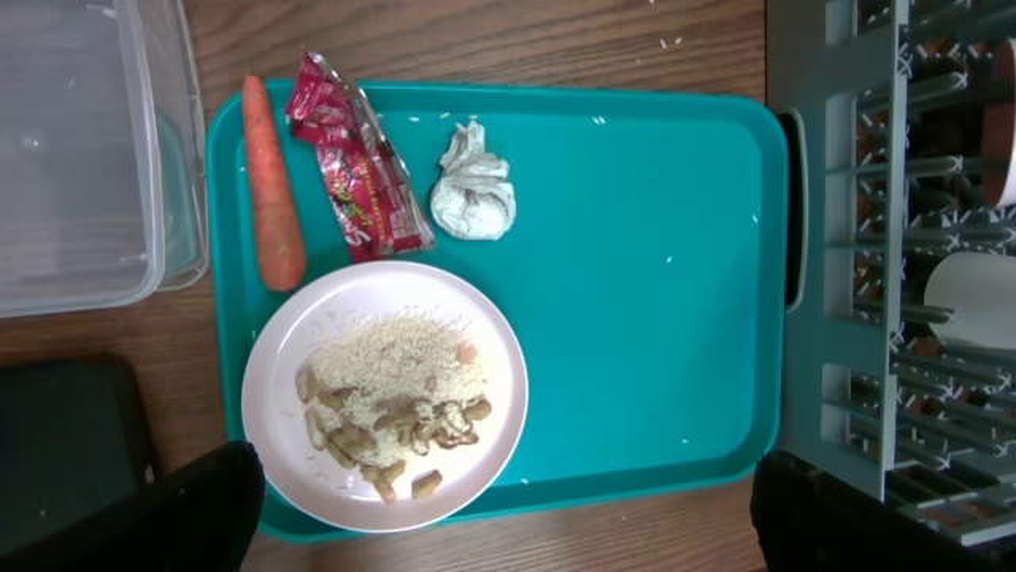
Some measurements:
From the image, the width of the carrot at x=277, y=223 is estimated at 0.9 inches.
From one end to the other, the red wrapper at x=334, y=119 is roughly 4.8 inches.
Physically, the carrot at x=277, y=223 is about 4.9 inches in length.
